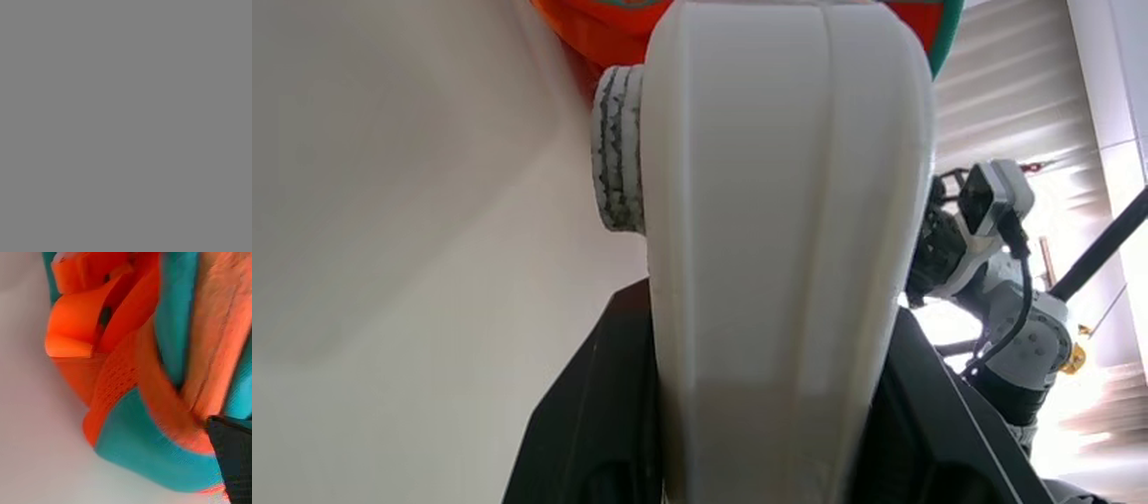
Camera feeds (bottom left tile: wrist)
[request] Say which is nearer to the lens: the backpack at pixel 227,307 or the spot at 103,276.
[reply] the backpack at pixel 227,307
[request] If I drew a straight line from the spot at 239,425 to the backpack at pixel 227,307, how long would it be? Roughly is fine.
[reply] 0.03 m
[request] For this photo, is the spot at 222,270 or the spot at 244,414 closer to the camera?
[reply] the spot at 222,270
[request] Let me check the distance from the spot at 244,414 to the spot at 222,270. Roughly is fine.
[reply] 0.04 m
